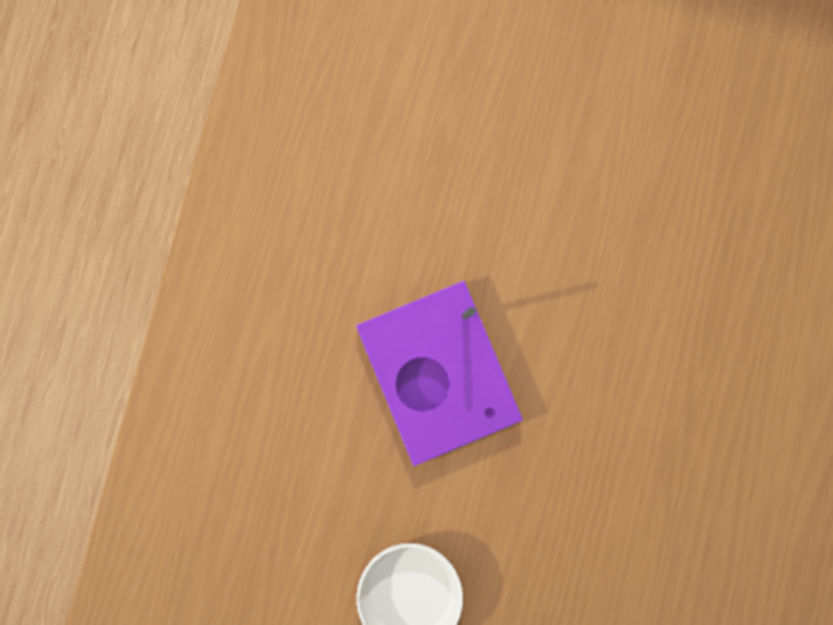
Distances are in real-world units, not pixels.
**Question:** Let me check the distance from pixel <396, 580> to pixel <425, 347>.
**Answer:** around 142 mm

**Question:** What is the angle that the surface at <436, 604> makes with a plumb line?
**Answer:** around 89 deg

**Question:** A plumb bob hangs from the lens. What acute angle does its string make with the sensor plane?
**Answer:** around 86 deg

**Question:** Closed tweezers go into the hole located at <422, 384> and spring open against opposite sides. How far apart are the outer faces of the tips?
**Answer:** around 33 mm

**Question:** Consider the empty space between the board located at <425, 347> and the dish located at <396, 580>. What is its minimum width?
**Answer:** around 45 mm

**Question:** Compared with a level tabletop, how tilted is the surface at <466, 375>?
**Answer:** around 0 deg

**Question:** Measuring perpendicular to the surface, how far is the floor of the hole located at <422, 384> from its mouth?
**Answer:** around 10 mm

